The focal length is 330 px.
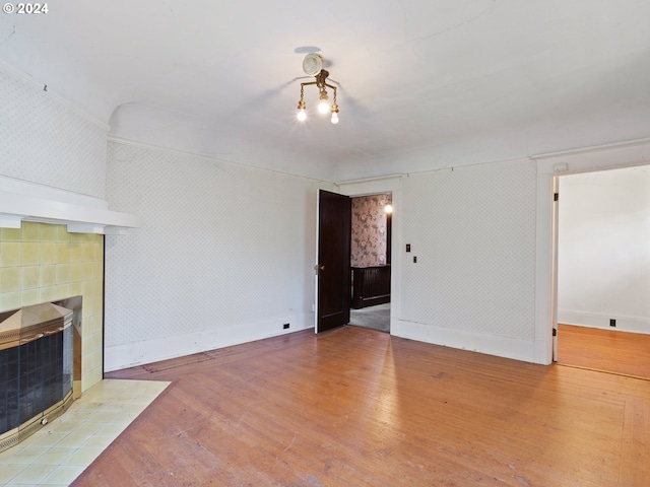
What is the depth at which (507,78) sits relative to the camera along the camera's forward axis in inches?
103

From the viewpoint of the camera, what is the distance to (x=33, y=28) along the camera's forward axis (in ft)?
6.46

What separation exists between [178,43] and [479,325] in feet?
13.7

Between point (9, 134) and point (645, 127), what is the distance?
5.15 m

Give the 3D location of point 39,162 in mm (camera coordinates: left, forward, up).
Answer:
(1944, 2240, 549)

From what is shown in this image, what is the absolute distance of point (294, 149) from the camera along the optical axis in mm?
4645

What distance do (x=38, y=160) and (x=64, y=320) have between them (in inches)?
47.6

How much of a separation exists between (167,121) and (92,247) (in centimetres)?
148

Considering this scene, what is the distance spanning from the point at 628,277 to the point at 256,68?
5.99 metres

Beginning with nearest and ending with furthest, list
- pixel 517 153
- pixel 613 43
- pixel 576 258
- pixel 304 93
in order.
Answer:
1. pixel 613 43
2. pixel 304 93
3. pixel 517 153
4. pixel 576 258

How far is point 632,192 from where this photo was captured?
5027mm

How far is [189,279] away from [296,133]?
7.06 feet

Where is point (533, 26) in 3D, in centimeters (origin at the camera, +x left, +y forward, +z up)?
(-125, 197, 129)

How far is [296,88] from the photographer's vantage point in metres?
2.79

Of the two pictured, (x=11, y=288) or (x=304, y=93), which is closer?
(x=11, y=288)

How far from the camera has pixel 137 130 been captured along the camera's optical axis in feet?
11.0

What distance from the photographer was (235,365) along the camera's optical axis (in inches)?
139

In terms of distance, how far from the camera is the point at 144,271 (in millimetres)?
3514

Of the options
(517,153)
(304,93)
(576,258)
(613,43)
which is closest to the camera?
(613,43)

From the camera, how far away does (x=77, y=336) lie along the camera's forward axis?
273 cm

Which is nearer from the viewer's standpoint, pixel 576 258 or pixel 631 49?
pixel 631 49

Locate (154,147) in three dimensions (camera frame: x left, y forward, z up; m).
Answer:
(1.84, 3.55, 1.04)

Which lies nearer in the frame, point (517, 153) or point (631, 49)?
point (631, 49)
